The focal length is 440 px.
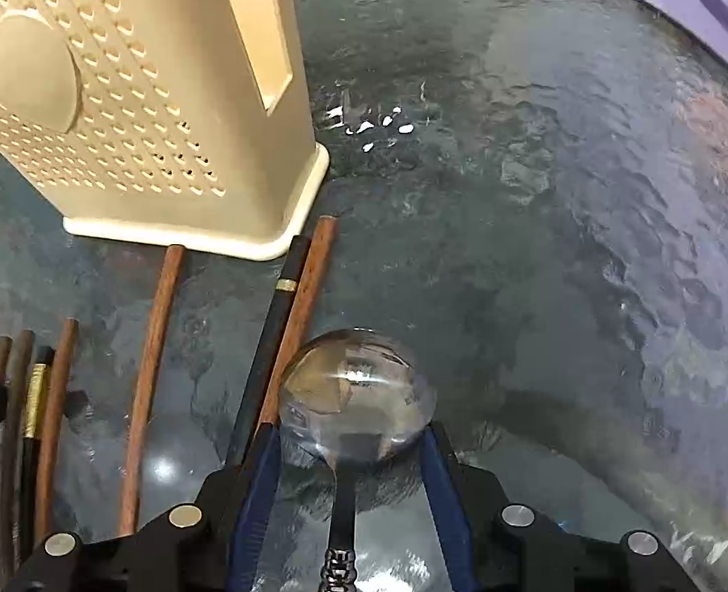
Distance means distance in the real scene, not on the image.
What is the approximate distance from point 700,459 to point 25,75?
0.254m

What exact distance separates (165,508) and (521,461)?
0.117 meters

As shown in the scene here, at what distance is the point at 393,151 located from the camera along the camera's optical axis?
0.185 metres

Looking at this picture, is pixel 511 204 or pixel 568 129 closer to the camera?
pixel 511 204

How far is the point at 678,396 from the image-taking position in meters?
0.124

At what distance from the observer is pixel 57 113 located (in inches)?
4.02

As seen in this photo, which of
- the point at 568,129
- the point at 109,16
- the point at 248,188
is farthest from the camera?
the point at 568,129

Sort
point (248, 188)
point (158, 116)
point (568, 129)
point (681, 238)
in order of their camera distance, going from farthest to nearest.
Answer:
point (568, 129) > point (681, 238) > point (248, 188) > point (158, 116)

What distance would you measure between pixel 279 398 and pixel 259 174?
0.069 meters

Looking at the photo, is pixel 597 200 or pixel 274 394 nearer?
pixel 274 394

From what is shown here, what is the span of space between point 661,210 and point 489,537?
16.7 cm

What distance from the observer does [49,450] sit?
0.418ft

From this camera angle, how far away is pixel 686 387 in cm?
12.6

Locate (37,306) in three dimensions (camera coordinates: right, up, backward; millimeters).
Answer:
(-158, -3, -167)

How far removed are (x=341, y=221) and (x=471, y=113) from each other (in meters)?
0.090

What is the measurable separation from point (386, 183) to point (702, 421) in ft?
0.517

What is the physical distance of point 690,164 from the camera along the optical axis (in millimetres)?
175

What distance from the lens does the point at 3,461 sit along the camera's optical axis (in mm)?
125

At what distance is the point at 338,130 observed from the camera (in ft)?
0.642

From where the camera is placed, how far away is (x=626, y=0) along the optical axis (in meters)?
0.276

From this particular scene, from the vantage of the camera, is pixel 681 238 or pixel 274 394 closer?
pixel 274 394

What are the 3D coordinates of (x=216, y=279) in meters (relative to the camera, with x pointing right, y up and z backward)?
(-0.057, 0.007, -0.161)

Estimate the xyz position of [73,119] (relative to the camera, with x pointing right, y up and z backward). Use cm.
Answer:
(-8.9, 5.6, -10.5)
